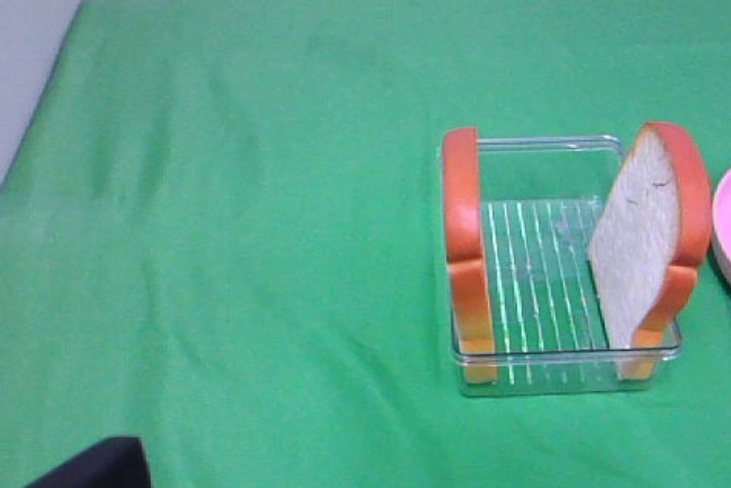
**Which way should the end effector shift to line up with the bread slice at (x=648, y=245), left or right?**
right

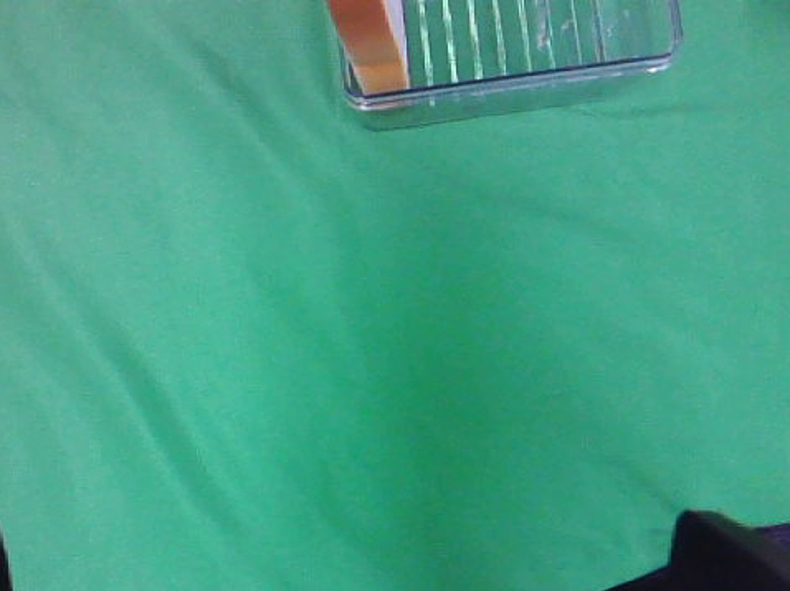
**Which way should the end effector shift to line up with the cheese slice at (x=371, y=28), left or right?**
right

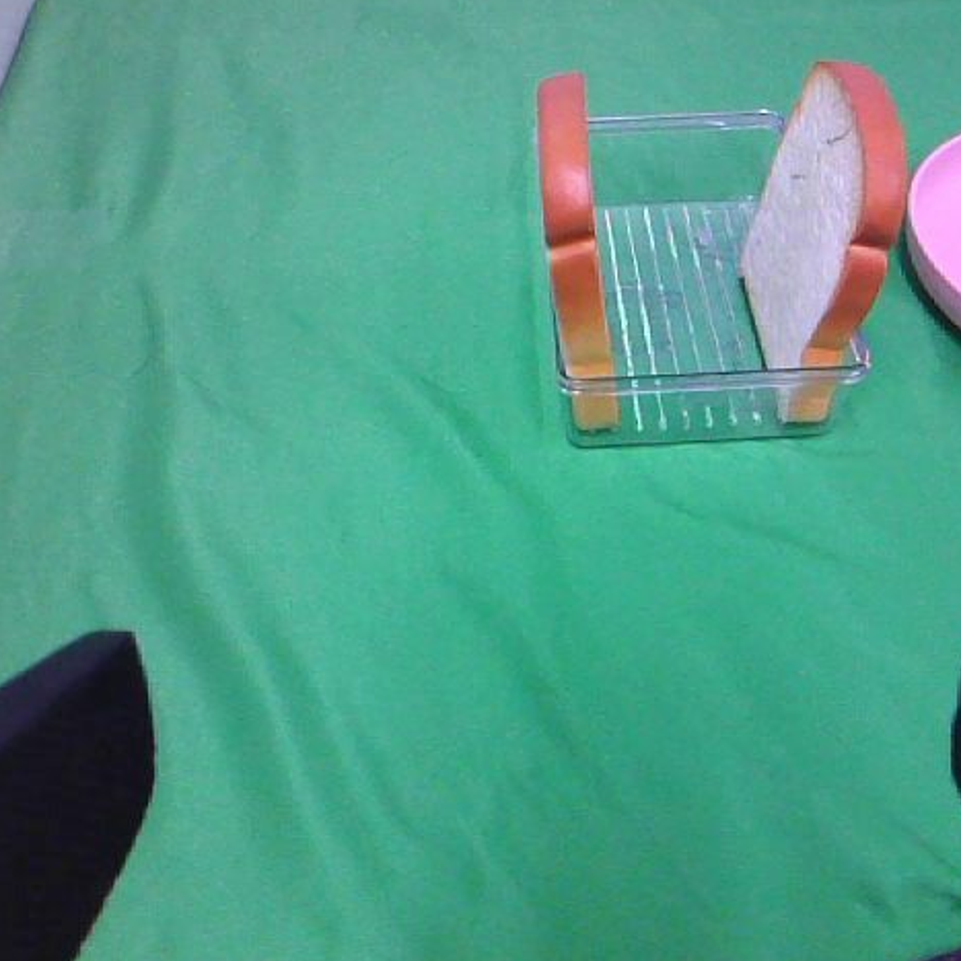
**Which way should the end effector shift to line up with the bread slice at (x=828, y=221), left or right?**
right

